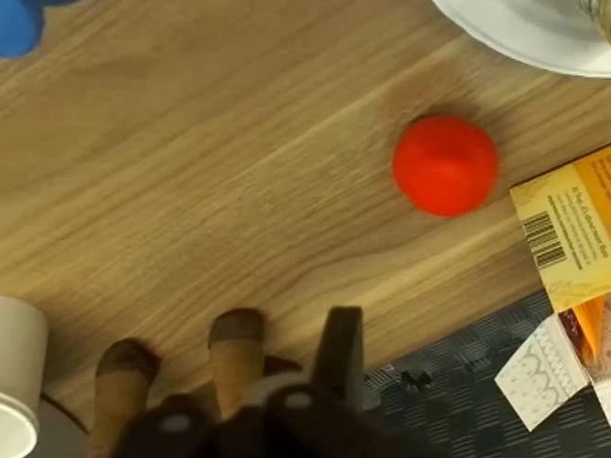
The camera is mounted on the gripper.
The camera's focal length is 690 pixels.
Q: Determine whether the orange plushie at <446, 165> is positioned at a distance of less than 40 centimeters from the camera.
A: Yep
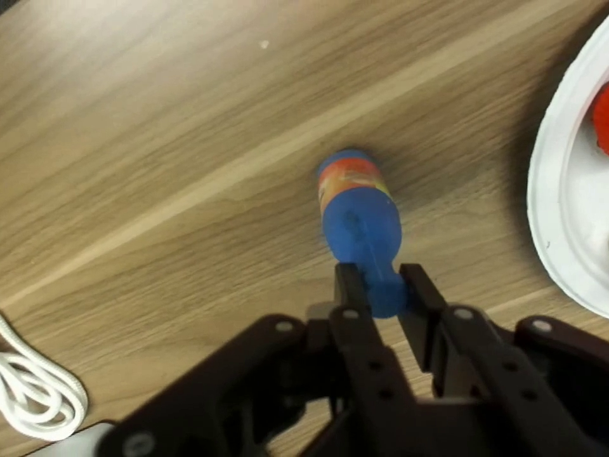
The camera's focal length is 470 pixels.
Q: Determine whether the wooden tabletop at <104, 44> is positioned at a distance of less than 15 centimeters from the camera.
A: Nope
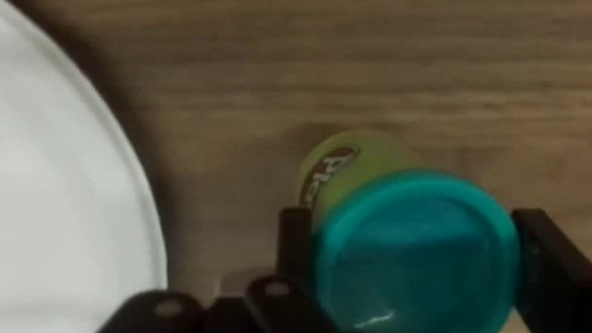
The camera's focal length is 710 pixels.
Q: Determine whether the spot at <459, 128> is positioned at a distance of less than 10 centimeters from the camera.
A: Nope
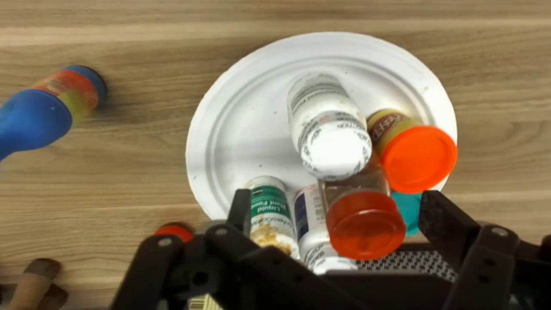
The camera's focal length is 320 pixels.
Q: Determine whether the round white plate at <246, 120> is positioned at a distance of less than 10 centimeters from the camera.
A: Nope
